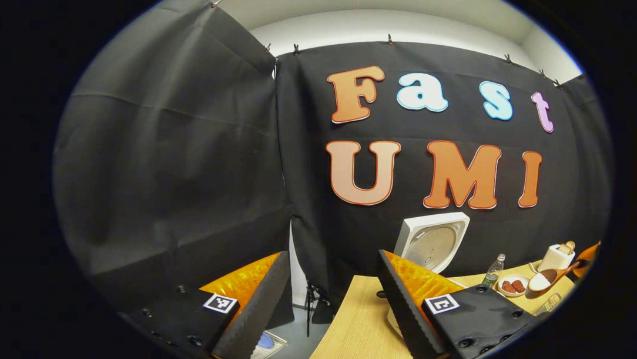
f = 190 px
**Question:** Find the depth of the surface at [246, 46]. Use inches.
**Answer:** Its depth is about 25.7 inches.

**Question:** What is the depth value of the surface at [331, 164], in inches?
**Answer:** Around 34.7 inches.

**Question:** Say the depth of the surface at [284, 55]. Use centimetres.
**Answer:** Looks like 95.3 centimetres.

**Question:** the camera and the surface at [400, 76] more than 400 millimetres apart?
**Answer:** Yes.

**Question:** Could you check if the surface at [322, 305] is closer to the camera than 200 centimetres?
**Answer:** Yes.

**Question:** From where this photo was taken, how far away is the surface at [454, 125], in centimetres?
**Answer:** Looks like 60.5 centimetres.

